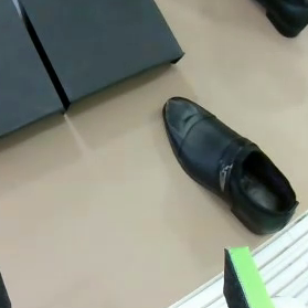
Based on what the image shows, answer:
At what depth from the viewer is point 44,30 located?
23.75 inches

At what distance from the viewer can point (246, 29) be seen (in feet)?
2.58

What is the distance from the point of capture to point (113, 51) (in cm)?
62.9

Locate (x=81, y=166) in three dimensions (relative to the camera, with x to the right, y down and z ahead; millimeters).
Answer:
(-115, 19, 626)

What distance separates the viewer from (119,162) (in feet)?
2.09

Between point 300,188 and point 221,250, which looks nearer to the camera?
point 221,250

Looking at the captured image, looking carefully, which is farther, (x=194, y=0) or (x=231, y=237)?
(x=194, y=0)

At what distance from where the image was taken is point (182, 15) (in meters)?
0.77

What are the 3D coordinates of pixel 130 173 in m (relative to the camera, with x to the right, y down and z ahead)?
(-0.036, 0.031, 0.635)

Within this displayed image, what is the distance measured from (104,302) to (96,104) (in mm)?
323

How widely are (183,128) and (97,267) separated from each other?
0.26 meters

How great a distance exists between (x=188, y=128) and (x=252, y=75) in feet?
0.65

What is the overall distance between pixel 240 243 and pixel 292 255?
0.706 ft

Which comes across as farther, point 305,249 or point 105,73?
point 305,249

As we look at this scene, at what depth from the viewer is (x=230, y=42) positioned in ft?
2.51

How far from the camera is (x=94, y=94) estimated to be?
0.62 m

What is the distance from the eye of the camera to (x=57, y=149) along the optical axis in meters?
0.63
